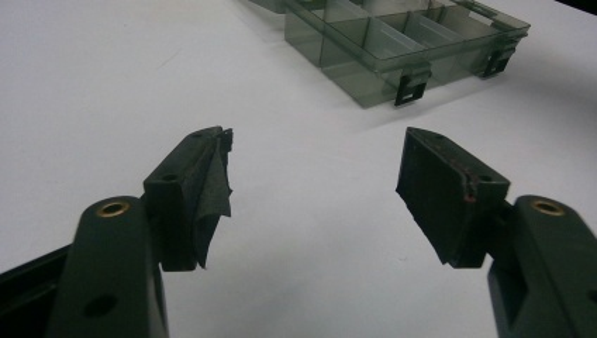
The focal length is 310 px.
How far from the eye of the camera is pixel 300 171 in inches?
7.19

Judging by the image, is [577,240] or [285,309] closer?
[577,240]

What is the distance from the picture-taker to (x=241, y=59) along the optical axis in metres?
0.27

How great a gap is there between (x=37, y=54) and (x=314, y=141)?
22.8 cm

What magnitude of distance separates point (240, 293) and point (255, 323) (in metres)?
0.01

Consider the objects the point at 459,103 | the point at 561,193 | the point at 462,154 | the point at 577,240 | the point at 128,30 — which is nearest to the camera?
the point at 577,240

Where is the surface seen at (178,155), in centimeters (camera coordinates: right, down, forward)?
(-3.4, -0.4, 8.6)

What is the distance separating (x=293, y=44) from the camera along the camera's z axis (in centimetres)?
28.8

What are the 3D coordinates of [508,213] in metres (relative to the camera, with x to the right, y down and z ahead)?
(0.053, 0.011, 0.075)

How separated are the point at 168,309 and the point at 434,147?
0.12m

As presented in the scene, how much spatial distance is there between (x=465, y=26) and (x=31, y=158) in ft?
1.14

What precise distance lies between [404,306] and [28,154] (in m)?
0.21

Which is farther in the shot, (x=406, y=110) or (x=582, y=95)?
(x=582, y=95)

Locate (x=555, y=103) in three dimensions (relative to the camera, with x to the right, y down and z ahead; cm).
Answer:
(23.6, -5.9, 27.6)

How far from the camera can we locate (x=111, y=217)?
2.66 inches

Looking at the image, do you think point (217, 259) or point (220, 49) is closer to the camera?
point (217, 259)

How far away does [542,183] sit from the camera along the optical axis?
19.9cm

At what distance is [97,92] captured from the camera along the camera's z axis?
0.695 feet

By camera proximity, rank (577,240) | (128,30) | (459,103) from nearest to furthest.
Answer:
(577,240), (459,103), (128,30)

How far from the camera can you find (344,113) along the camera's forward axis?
0.23 m

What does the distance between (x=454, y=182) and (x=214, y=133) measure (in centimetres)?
7.4

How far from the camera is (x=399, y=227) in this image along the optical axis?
163 mm

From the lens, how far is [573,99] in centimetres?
28.4
